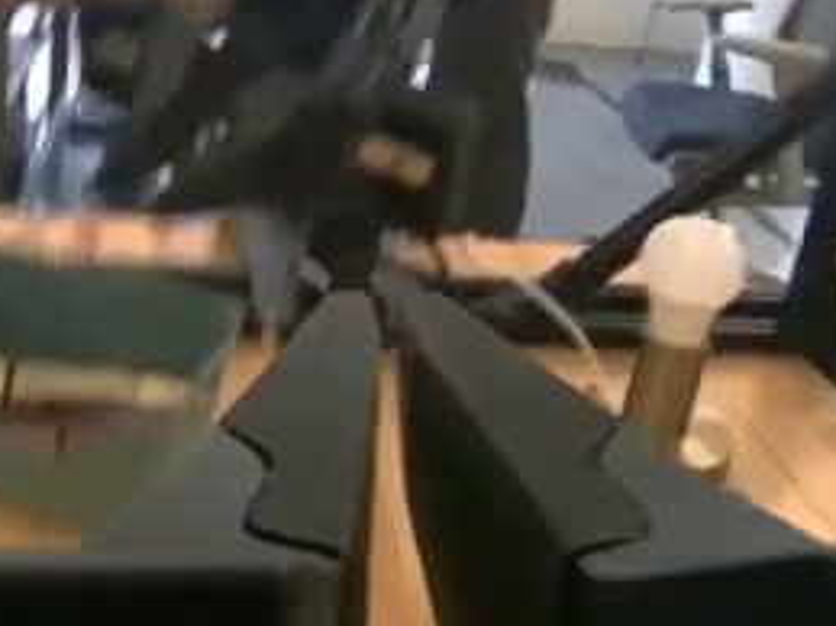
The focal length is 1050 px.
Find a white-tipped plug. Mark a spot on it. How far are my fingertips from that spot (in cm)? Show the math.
Where the fingertips would meet: at (391, 347), depth ≈ 11.0 cm
White-tipped plug: at (692, 256), depth ≈ 59.9 cm
Ahead = object depth − fingertip depth = 59.9 − 11.0 = 48.9 cm
Right of the fingertips ≈ 21.8 cm
Down from the fingertips ≈ 3.4 cm
Straight-line distance = √(ahead² + right² + down²) = √(48.9² + 21.8² + 3.4²) = 53.6 cm
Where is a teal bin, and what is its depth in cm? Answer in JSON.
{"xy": [117, 321], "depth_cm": 62.1}
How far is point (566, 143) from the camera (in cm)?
338.6
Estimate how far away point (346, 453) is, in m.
0.071
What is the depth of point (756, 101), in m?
2.627
